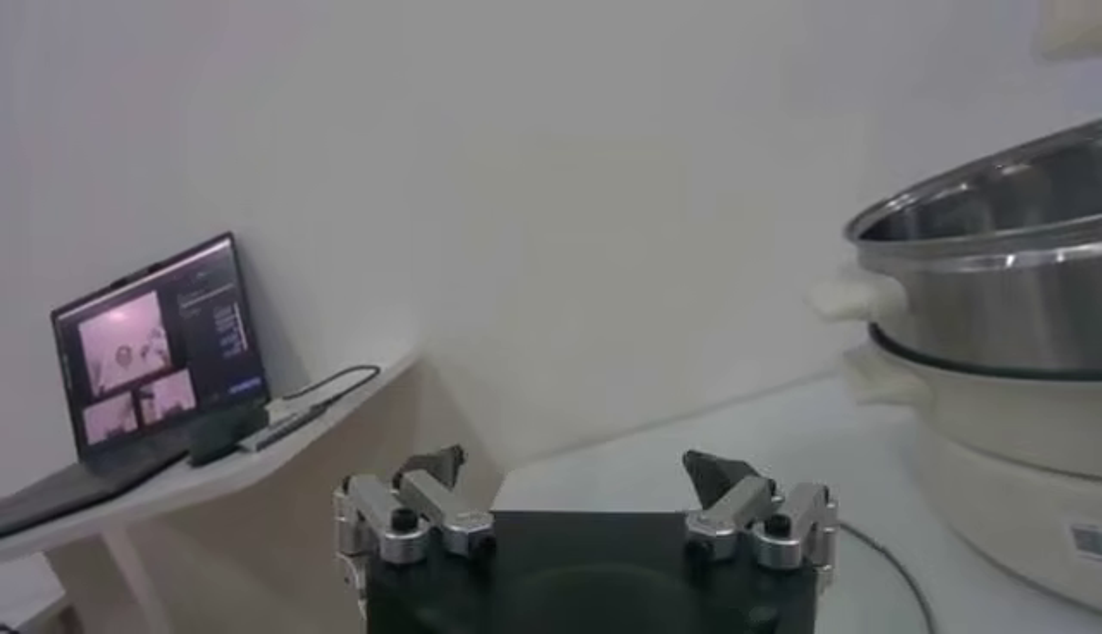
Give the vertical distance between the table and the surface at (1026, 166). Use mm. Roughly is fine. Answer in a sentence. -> Relative to the table, the height of the surface at (1026, 166) is 207 mm.
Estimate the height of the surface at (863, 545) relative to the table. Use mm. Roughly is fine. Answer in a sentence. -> Measured up from the table, the surface at (863, 545) is at 0 mm.
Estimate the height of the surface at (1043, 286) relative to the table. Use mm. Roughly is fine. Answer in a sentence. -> The surface at (1043, 286) is 194 mm above the table.
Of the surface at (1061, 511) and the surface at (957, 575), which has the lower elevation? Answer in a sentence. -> The one that's lower is the surface at (957, 575).
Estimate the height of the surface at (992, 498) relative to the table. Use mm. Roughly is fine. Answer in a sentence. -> Measured up from the table, the surface at (992, 498) is at 58 mm.
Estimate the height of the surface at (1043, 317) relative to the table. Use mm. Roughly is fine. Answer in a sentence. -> Measured up from the table, the surface at (1043, 317) is at 179 mm.
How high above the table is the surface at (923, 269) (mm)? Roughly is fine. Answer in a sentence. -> Relative to the table, the height of the surface at (923, 269) is 204 mm.
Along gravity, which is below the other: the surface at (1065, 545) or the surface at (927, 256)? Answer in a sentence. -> Of the surface at (1065, 545) and the surface at (927, 256), the surface at (1065, 545) is lower.
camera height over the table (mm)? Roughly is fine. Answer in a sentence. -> The lens's height over the table is 306 mm.
